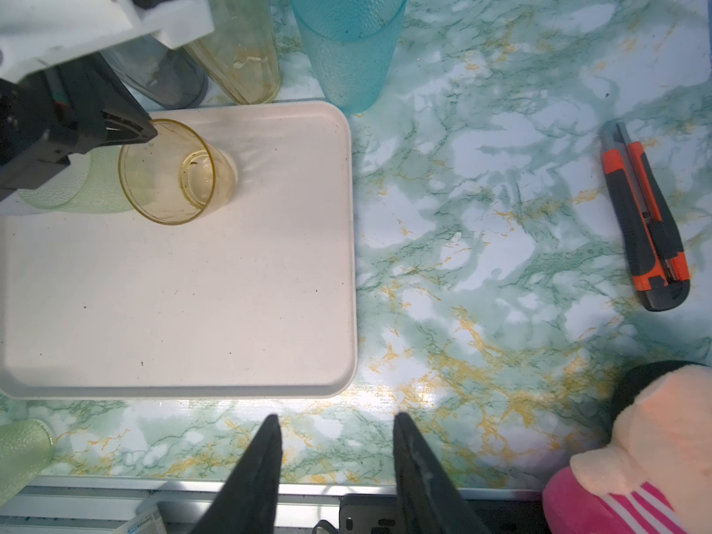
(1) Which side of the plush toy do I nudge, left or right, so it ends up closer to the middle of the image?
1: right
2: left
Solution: 1
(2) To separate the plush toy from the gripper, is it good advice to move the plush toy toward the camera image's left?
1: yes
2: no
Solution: 2
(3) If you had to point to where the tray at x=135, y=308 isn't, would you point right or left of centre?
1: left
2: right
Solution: 2
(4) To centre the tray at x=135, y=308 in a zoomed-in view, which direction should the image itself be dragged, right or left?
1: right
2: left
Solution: 1
